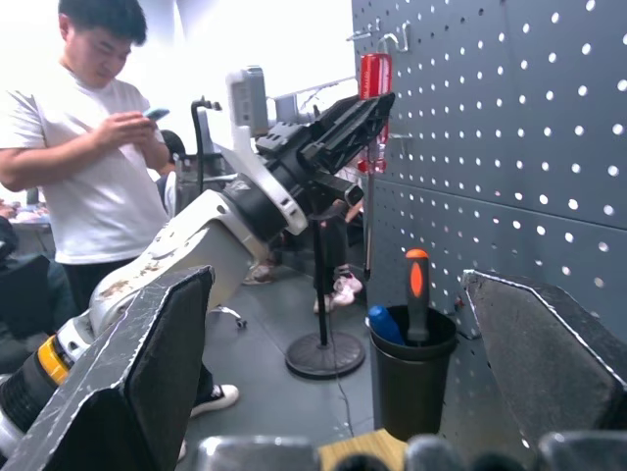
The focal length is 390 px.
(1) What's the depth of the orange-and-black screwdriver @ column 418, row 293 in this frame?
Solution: 0.396 meters
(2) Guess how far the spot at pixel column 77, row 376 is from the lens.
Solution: 0.062 meters
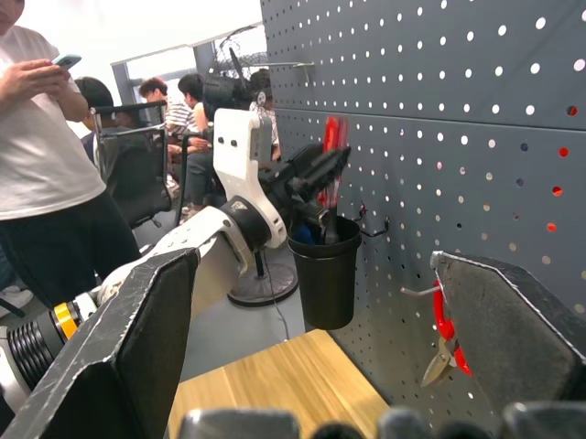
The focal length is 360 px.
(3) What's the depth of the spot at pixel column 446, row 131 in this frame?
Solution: 0.287 meters
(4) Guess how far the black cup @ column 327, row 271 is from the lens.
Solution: 0.374 meters
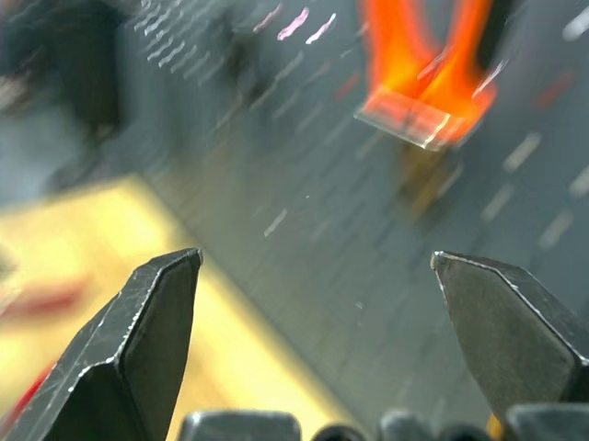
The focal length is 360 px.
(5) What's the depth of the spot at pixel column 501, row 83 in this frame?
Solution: 0.145 meters
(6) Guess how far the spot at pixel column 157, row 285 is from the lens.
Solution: 0.075 meters
